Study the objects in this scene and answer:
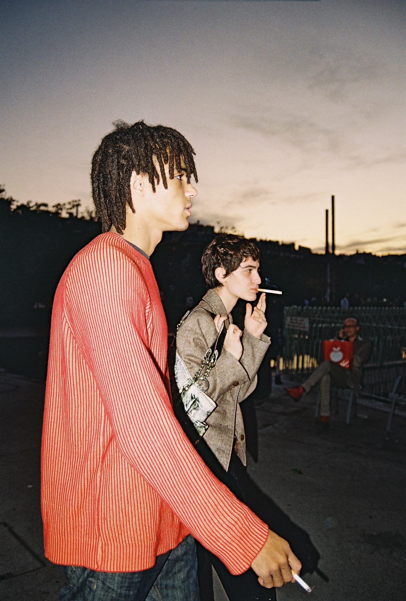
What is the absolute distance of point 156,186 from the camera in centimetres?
136

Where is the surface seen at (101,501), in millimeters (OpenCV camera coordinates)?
(-257, 510, 1090)

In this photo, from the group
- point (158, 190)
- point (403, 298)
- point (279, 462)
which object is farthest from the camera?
point (403, 298)

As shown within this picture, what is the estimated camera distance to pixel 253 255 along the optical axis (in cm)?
290

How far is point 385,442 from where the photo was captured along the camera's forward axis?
5.75 meters

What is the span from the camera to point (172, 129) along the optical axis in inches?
57.4

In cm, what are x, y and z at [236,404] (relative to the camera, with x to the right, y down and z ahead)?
(18, 57, 236)

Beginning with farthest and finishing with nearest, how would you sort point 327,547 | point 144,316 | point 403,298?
point 403,298 > point 327,547 > point 144,316

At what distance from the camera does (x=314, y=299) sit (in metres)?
30.9

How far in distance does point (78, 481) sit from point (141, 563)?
0.27 meters

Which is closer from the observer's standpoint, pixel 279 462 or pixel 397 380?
pixel 279 462

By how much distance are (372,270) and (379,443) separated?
49.8 meters

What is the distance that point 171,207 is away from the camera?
1376mm

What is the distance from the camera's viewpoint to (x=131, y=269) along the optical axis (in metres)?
1.03

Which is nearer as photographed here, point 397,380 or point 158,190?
point 158,190

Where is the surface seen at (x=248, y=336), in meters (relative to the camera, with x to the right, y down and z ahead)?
(0.28, 0.22, 2.65)

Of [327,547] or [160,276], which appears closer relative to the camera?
[327,547]

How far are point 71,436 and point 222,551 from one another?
47cm

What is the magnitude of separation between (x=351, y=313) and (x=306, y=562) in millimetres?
8374

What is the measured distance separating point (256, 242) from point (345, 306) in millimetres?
18214

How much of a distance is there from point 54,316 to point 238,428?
165 centimetres

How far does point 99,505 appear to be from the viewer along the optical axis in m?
1.09

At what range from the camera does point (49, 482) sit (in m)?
1.17
